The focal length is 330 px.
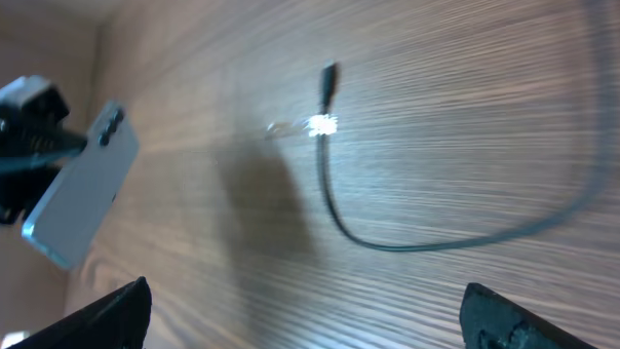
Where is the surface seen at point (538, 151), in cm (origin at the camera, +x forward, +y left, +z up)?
(19.6, -13.5, 1.4)

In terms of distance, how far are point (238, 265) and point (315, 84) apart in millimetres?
211

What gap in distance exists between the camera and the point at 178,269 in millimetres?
453

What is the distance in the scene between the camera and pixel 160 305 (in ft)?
1.561

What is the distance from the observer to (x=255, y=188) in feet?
1.192

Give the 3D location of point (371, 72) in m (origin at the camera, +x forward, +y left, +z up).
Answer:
(0.281, -0.051, 0.086)

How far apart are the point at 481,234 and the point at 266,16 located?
1.062 ft

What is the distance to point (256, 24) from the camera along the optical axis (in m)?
0.396

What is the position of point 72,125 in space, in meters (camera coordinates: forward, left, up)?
(0.802, 0.582, 0.119)

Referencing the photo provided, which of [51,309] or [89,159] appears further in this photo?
[51,309]

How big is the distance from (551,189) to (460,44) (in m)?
0.113

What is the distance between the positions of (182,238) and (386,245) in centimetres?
30.9

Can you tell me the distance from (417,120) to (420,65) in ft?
0.140

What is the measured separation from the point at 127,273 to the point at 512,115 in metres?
0.603

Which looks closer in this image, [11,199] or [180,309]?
[11,199]

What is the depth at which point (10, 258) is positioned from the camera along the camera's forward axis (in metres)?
0.717

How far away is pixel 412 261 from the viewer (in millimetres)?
239

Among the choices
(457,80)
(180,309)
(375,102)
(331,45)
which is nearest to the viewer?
(457,80)

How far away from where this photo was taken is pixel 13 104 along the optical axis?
0.250 metres

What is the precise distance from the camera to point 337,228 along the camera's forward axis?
0.936 feet

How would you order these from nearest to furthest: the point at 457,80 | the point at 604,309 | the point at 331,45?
the point at 604,309
the point at 457,80
the point at 331,45

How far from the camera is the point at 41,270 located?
75.5cm

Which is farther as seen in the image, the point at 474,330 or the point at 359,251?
the point at 359,251
